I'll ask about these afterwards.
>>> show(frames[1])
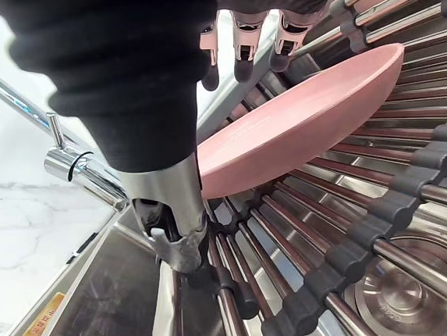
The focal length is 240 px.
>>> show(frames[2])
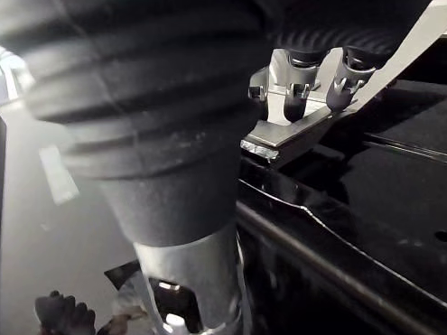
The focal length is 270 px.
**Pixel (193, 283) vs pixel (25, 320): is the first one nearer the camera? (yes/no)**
yes

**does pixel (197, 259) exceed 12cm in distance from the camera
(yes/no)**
no

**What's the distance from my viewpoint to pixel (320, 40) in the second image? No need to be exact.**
The camera is 7cm from pixel (320, 40) in the second image.

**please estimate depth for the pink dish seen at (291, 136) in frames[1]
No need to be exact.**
The camera is 10cm from the pink dish seen at (291, 136) in frames[1].

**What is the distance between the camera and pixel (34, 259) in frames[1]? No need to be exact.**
The camera is 39cm from pixel (34, 259) in frames[1].

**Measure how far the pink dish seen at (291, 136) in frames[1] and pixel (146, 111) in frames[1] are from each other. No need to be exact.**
I get 7cm.

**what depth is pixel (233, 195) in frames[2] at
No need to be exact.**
6cm.

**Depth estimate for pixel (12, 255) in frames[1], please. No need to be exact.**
It's 38cm away.

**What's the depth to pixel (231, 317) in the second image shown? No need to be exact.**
About 7cm.

